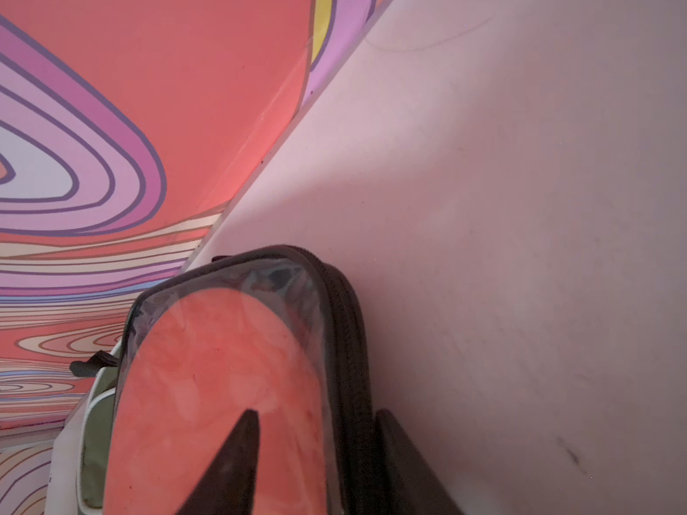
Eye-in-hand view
Prompt: Is the distance from the camera to pixel (142, 93) smaller than the distance from the camera to pixel (418, 166)? Yes or no?
Response: no

Prompt: Which is nearer to the camera, would you say: pixel (165, 81) or pixel (518, 25)?
Response: Looks like pixel (518, 25).

Prompt: In this photo, does pixel (223, 104) lie less than 9.6 centimetres from the point the shot was taken from? Yes or no?
Response: no

Prompt: Guess how far pixel (153, 110) is from the lens. [centimeters]
Response: The depth is 19.0 centimetres.

Prompt: need distance pixel (320, 107) to pixel (142, 93)
[centimeters]
Response: Looks like 11.8 centimetres.

Prompt: How far does pixel (320, 107) lie from the point of view of this shot? [centimeters]
Response: Pixel (320, 107) sits about 17.7 centimetres away.

